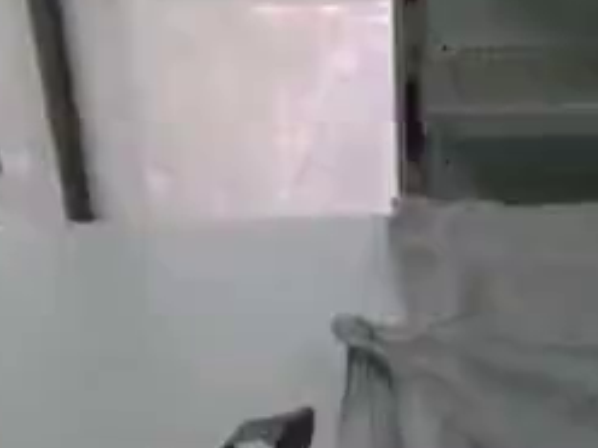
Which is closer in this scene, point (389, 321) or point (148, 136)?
point (389, 321)

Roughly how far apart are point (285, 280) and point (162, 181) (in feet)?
4.484

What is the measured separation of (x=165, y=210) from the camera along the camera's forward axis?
1781 mm

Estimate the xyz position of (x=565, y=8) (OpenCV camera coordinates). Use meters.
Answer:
(0.455, -0.370, 1.309)

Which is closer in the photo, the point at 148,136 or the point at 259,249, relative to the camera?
the point at 259,249

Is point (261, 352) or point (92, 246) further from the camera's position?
point (92, 246)

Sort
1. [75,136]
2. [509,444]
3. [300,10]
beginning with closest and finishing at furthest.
1. [509,444]
2. [300,10]
3. [75,136]

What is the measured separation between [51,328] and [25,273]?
0.078 meters

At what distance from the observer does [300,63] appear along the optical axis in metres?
1.602

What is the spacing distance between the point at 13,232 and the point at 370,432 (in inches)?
12.21

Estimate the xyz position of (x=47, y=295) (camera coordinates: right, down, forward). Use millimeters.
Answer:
(-126, 37, 432)

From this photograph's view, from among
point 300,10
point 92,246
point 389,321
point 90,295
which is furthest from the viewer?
point 300,10

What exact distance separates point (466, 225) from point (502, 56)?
35.83 inches

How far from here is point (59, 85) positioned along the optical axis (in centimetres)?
170.8

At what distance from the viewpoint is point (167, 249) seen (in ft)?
1.560

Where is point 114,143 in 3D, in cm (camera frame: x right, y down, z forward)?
(-37.6, -16.8, 174.8)

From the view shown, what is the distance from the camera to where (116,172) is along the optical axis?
1.770 m

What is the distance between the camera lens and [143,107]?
5.606 feet

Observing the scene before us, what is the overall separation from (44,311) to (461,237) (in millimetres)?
225

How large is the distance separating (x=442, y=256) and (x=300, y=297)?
8.6 centimetres

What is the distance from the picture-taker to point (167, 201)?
1.771 meters

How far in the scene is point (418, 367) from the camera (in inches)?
12.83

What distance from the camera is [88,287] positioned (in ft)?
1.425
